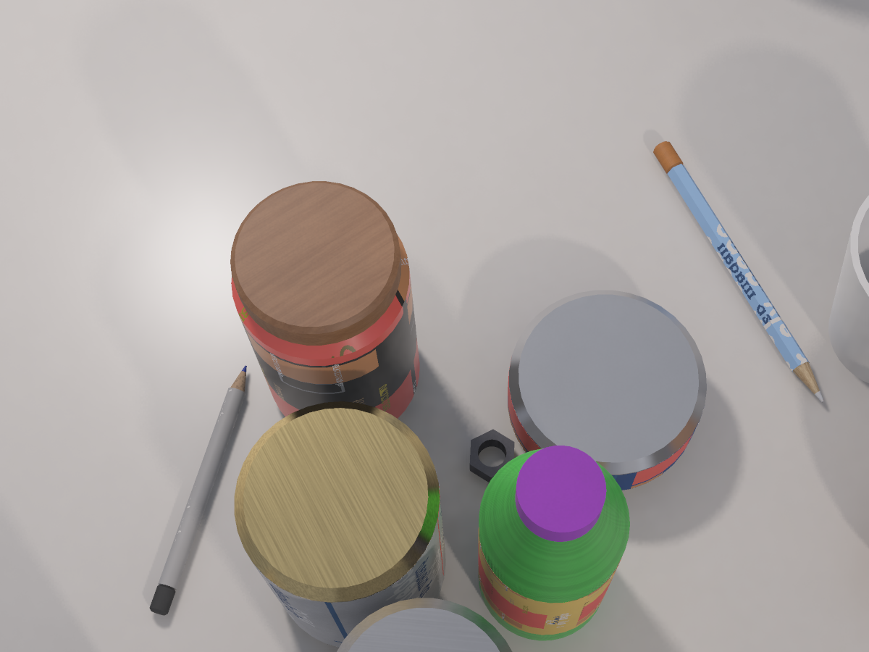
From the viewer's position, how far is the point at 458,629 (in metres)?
0.434

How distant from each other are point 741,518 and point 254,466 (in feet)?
0.737

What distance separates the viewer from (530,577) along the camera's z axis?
1.513 feet

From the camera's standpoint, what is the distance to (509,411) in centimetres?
58.2

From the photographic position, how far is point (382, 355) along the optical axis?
20.14 inches

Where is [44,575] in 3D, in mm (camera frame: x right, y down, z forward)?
(-170, 108, 569)

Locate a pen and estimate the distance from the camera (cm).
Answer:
[199,497], 57.2 cm

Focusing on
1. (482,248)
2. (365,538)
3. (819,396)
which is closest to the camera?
(365,538)

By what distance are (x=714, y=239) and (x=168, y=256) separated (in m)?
0.260

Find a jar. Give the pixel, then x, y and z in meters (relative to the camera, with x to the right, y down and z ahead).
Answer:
(326,298), at (-0.039, -0.010, 0.479)

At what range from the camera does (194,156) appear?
649mm

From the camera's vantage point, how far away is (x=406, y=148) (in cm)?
64.7

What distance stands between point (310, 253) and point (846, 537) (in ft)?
0.871

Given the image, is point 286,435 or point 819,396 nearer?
point 286,435

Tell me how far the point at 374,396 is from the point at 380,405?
0.013m

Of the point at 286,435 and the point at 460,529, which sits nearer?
the point at 286,435

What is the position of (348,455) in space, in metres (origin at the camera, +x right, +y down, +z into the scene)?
(-0.031, 0.047, 0.471)

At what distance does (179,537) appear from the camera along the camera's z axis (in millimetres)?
566

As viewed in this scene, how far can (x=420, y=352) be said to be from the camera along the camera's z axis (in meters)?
0.605
